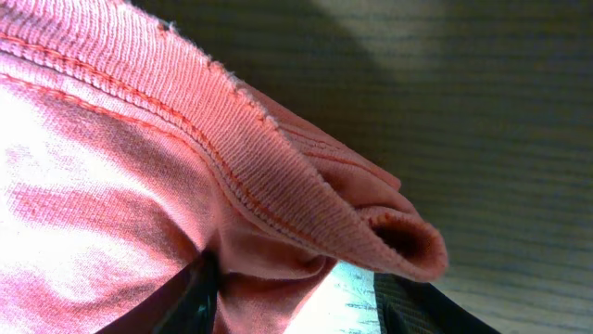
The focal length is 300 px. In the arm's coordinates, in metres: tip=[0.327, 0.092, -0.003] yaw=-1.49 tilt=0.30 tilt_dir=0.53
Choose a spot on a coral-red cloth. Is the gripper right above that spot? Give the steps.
Coral-red cloth: at (161, 167)
Where the gripper would land: (293, 276)
Error right in the picture ~ -0.041 m
Error up in the picture ~ 0.033 m
Picture right, in the arm's axes = (cos(yaw), sin(yaw)) = (cos(-1.49), sin(-1.49)) = (0.081, -0.997)
Picture up, in the arm's axes = (-sin(yaw), cos(yaw)) = (0.997, 0.081)
Move = error right * picture right + error up * picture up = -0.041 * (0.081, -0.997) + 0.033 * (0.997, 0.081) = (0.030, 0.044) m
Target = tip + move = (0.327, 0.092) + (0.030, 0.044) = (0.357, 0.136) m
Length of the move = sqrt(0.030**2 + 0.044**2) = 0.053 m
Lined up (within 0.02 m)? 0.053 >= 0.02, so no
